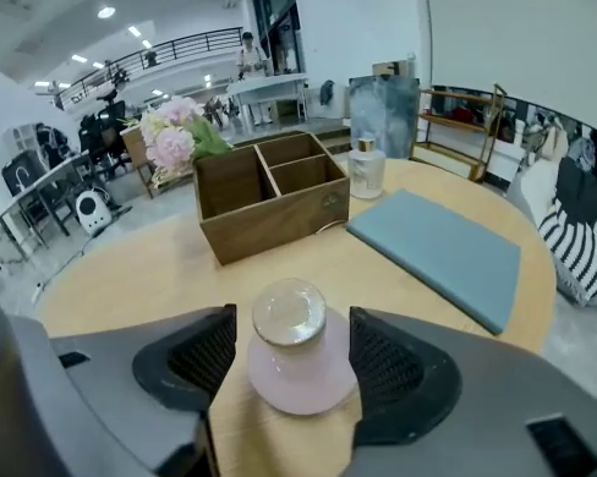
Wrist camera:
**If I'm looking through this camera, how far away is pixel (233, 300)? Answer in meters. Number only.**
0.20

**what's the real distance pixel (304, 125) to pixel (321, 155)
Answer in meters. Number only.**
2.61

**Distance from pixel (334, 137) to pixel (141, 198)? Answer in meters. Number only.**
2.56

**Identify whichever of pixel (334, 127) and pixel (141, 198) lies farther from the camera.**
pixel (334, 127)

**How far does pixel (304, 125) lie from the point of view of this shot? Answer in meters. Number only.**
2.37

